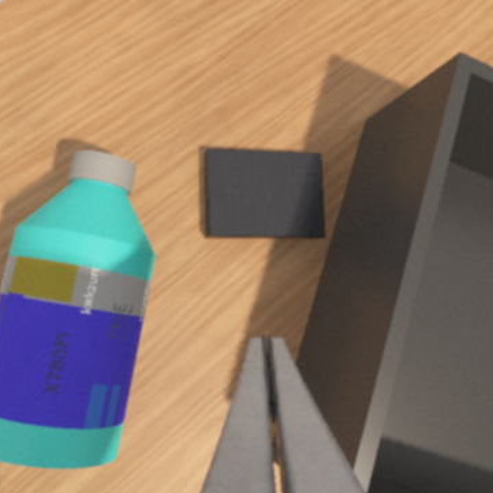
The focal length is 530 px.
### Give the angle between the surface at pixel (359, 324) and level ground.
90 degrees

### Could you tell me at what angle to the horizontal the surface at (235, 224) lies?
0 degrees

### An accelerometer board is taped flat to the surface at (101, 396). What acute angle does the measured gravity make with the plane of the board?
52 degrees

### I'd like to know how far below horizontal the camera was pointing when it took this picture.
74 degrees

